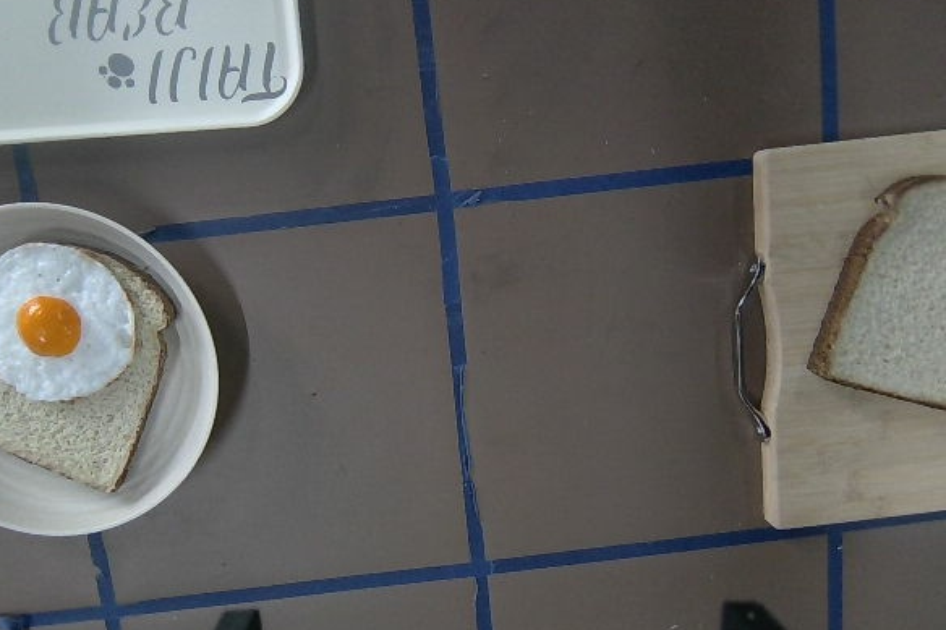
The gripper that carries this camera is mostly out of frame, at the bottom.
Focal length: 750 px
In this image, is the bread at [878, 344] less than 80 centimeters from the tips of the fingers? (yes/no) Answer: yes
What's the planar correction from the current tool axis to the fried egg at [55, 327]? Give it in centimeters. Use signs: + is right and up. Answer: [-22.7, 4.1]
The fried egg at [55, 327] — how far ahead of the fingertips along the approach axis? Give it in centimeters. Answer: 27.6
